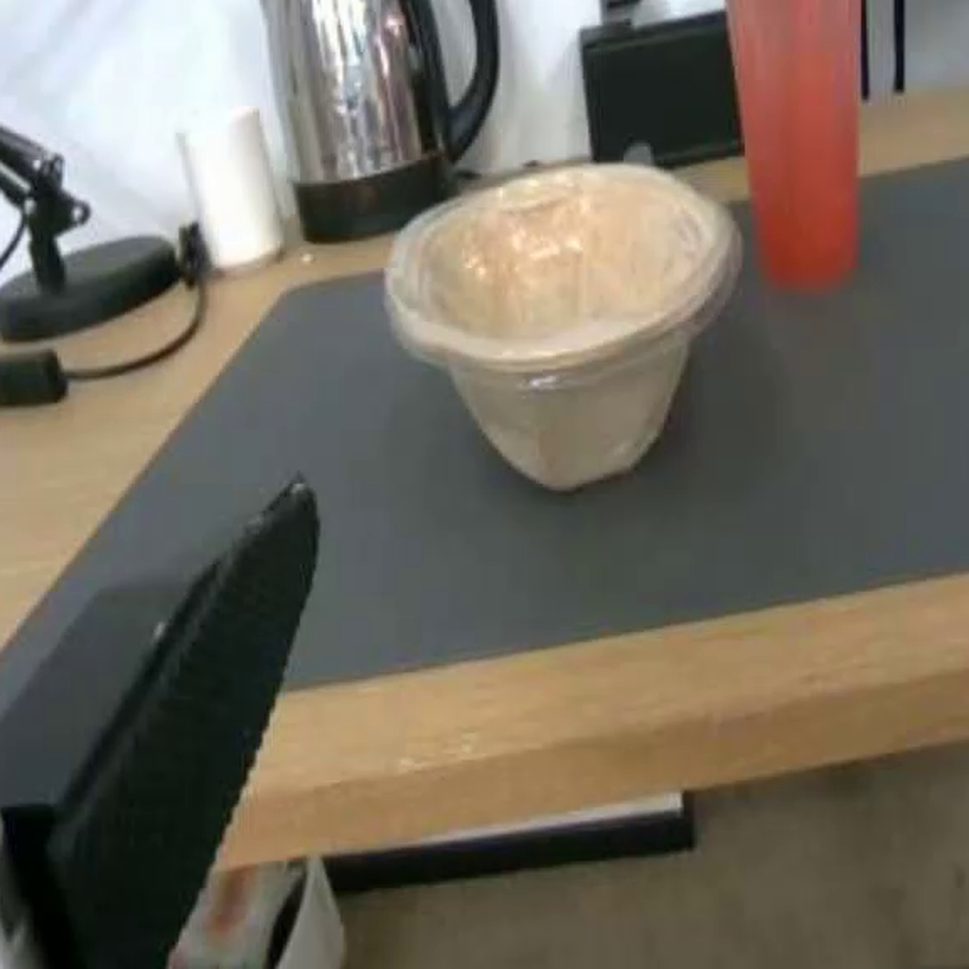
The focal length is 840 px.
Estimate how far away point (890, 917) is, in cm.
117.3
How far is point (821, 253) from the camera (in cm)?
46.9
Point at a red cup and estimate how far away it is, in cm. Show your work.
Position in the image: (794, 54)
Edges: (733, 65), (860, 65)
Span in pixels = 860 - 733 = 127 px
Actual span: about 6.6 cm
Depth = focal length * actual span / span in pixels = 840 * 6.6 / 127 = 43.7 cm
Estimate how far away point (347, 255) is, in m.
0.707
